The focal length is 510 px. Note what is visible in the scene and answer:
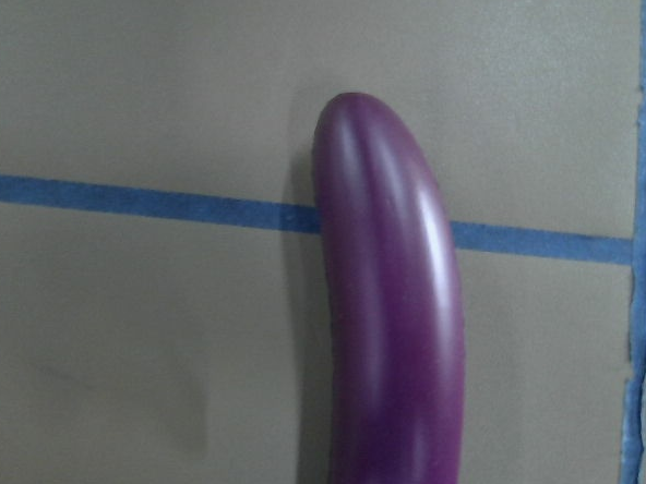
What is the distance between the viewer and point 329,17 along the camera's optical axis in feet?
0.64

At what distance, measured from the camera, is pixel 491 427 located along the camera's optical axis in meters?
0.19

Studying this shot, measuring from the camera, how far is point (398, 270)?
0.499 ft

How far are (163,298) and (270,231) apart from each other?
4.6cm

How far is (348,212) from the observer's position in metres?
0.16

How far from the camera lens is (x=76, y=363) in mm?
184

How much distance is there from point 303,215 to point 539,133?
96 millimetres

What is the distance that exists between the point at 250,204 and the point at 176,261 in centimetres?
3.4

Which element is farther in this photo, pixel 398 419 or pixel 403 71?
pixel 403 71

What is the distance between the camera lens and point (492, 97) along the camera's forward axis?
0.20 meters

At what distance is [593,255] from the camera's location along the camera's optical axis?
19.1cm

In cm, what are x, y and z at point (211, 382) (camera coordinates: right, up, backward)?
(-4.1, -5.1, -18.5)

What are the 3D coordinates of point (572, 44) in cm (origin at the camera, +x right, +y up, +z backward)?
(9.8, 7.8, -19.7)

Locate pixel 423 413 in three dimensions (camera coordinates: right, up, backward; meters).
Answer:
(0.030, -0.051, -0.149)

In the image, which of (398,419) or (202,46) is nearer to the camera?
(398,419)

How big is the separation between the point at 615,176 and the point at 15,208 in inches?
8.89

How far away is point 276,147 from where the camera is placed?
0.19 meters

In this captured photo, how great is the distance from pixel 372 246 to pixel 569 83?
4.37 inches

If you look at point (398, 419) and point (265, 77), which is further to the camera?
point (265, 77)

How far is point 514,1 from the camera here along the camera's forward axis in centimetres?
19.8

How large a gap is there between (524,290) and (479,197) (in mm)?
39
